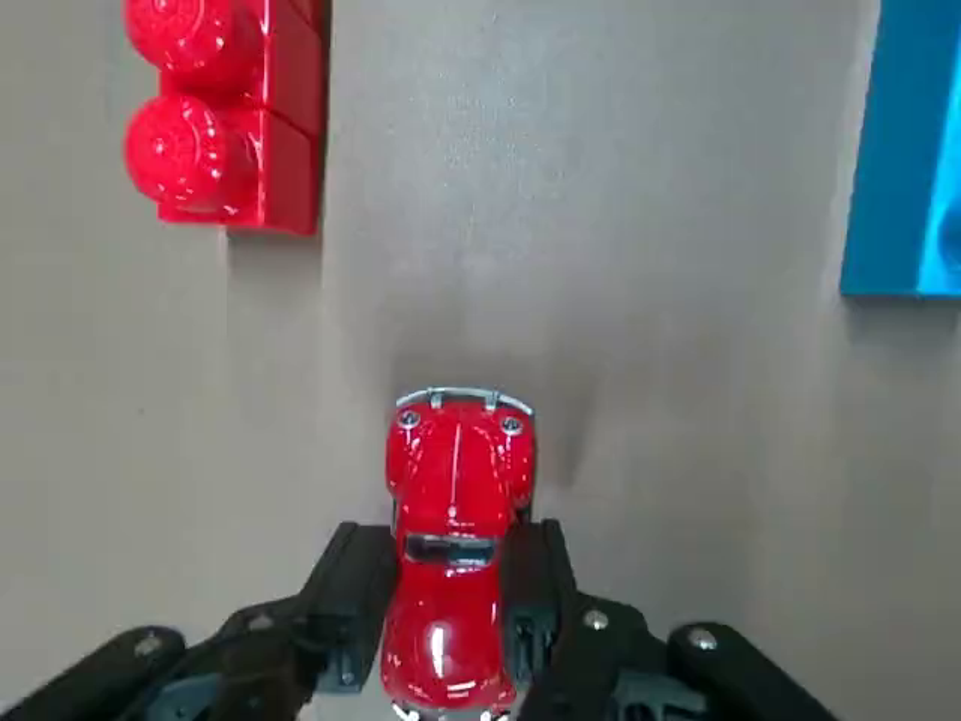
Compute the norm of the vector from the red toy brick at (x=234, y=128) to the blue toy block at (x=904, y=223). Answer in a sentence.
Going straight from the red toy brick at (x=234, y=128) to the blue toy block at (x=904, y=223) covers 17.5cm.
